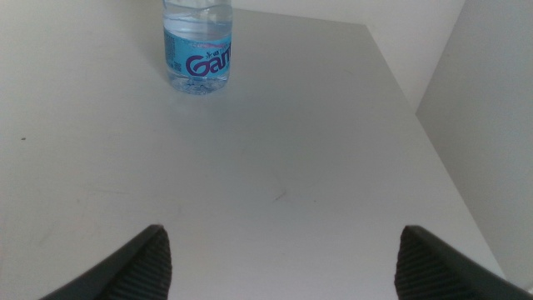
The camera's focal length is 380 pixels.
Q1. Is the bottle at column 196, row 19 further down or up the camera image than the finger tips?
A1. Up.

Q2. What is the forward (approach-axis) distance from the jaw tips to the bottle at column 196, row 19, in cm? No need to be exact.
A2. About 26 centimeters.

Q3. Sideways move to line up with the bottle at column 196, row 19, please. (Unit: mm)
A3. Left 70 millimeters.

